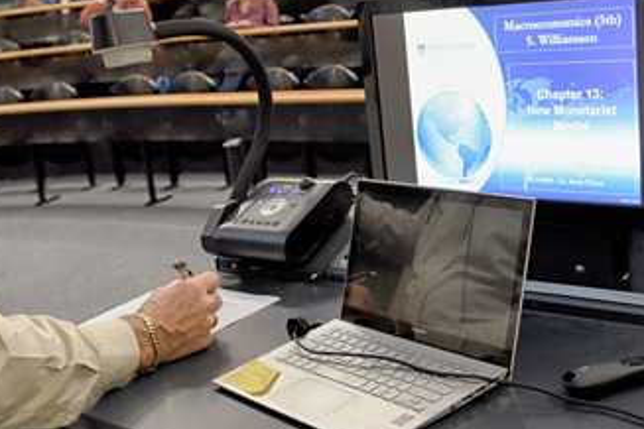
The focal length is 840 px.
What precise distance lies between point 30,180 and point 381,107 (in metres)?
4.91

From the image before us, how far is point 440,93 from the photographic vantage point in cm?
117

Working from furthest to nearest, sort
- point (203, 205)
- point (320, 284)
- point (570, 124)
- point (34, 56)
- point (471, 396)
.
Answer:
point (34, 56) → point (203, 205) → point (320, 284) → point (570, 124) → point (471, 396)

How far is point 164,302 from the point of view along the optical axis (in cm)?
111

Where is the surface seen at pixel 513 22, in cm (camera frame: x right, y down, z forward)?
(25, -25, 107)

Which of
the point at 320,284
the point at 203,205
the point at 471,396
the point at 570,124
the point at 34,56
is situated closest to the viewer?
the point at 471,396

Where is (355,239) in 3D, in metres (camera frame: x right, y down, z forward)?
(0.04, 0.03, 1.09)

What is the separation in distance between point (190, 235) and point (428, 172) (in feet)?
9.21

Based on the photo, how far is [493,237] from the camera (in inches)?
36.6

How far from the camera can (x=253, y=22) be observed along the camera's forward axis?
16.6 feet

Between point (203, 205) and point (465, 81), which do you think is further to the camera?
point (203, 205)

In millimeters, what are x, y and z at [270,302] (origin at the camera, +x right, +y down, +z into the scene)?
(-75, 132, 1268)

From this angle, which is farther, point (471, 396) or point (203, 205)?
point (203, 205)

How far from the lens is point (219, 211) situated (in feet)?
4.86

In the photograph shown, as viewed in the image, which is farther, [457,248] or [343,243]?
[343,243]

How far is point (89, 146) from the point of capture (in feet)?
17.8

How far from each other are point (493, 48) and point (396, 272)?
329mm

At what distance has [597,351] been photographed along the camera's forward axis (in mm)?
949

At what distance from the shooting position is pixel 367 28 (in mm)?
1235

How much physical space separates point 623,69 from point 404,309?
15.5 inches

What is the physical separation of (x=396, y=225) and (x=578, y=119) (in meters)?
0.27

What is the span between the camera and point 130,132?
472cm

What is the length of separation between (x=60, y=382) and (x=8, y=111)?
4394 mm
